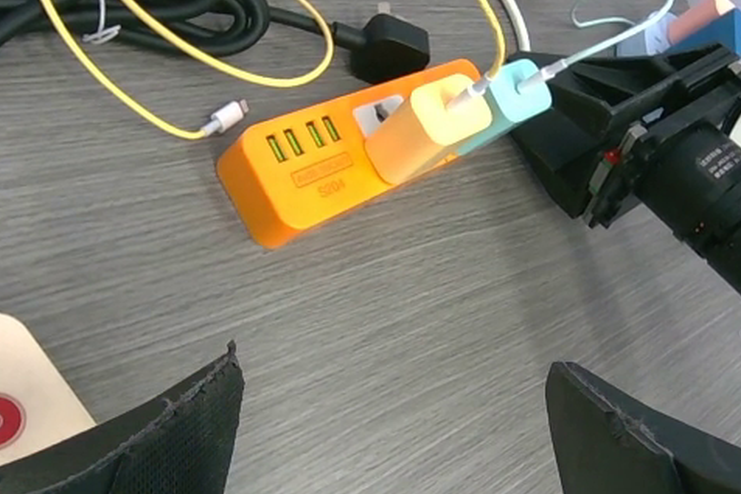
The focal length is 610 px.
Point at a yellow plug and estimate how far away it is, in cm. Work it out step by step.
Position in the image: (427, 128)
Endpoints: (373, 164), (462, 101)
Span in the image = √((462 - 373)² + (164 - 101)²) = 109 px
Actual span ≈ 4.9 cm
Distance = focal length · actual span / span in the image = 610 · 4.9 / 109 = 27.4 cm
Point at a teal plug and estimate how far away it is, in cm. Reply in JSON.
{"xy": [513, 107], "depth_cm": 30.1}
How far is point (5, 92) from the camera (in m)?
0.23
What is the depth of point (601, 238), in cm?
43.3
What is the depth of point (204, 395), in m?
0.12
